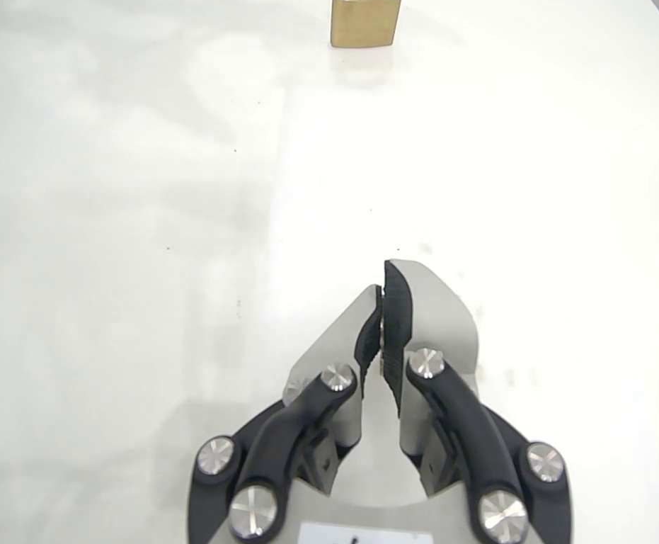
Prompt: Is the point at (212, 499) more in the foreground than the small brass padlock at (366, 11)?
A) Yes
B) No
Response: A)

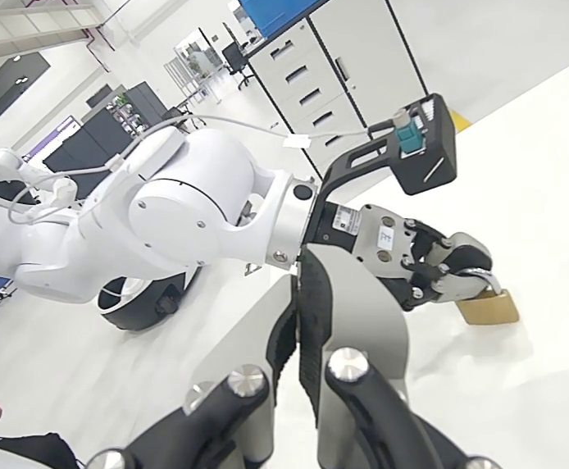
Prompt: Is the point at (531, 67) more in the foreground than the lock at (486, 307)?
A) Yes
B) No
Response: B)

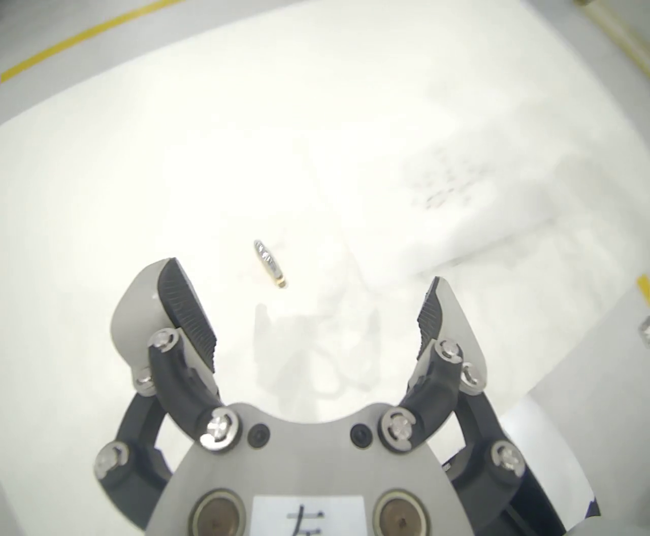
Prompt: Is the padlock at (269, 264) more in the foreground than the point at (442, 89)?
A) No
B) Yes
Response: B)

